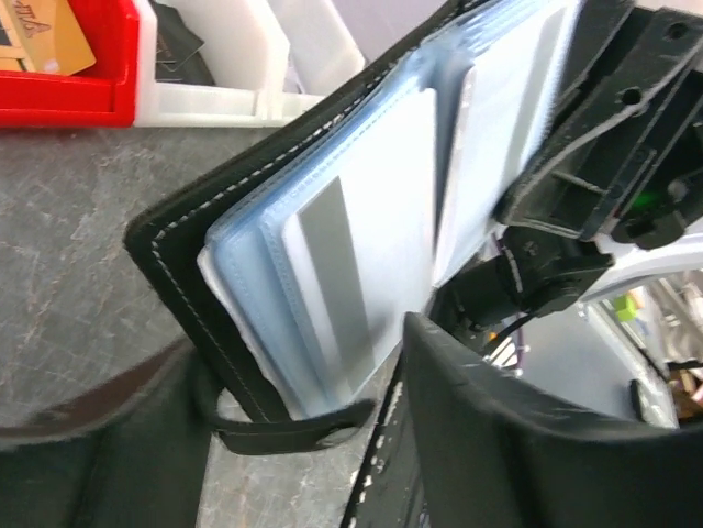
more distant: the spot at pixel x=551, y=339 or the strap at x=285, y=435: spot at pixel x=551, y=339
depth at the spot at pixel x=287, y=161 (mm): 94
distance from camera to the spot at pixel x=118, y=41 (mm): 277
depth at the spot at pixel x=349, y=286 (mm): 121
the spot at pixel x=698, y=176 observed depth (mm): 320
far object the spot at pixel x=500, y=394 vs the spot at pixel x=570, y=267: spot at pixel x=570, y=267
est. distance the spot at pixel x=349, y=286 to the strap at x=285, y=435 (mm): 40
